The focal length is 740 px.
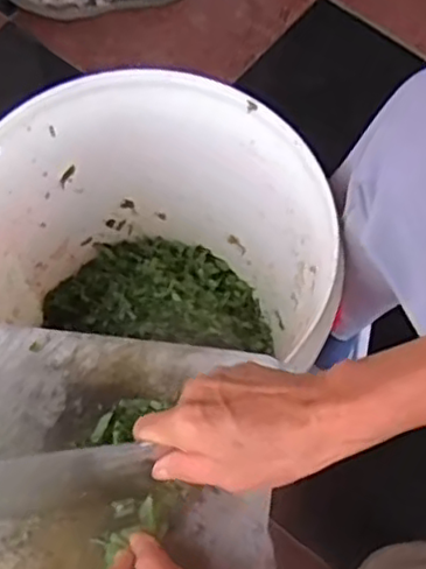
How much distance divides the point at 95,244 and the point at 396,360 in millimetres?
532

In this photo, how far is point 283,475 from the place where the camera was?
37.2cm

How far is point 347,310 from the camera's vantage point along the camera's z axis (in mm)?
703

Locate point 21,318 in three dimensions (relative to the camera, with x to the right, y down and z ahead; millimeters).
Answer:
(-203, 38, 771)

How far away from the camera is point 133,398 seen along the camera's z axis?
0.506 meters

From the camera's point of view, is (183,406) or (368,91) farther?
(368,91)

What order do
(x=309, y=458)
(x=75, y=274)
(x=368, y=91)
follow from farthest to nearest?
(x=368, y=91)
(x=75, y=274)
(x=309, y=458)

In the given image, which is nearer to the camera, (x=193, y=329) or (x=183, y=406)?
(x=183, y=406)

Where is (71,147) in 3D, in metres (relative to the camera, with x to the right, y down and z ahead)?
(-0.132, -0.123, 0.701)

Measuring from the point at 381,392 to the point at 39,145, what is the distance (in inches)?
16.91

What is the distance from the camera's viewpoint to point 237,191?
2.420 ft

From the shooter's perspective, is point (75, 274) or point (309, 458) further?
point (75, 274)

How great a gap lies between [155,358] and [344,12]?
0.748 meters

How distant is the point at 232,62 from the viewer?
1.052 metres

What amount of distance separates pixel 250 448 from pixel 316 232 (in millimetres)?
304

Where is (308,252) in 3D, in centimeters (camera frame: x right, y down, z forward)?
(8.3, -2.5, 66.5)

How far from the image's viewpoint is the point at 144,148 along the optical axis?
0.728 meters

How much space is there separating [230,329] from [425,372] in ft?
1.534

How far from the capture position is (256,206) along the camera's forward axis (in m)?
0.740

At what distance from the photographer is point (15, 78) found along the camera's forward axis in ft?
3.987

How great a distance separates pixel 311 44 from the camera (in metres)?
1.079

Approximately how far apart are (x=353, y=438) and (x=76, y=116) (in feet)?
1.387

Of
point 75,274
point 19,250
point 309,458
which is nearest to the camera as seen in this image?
point 309,458
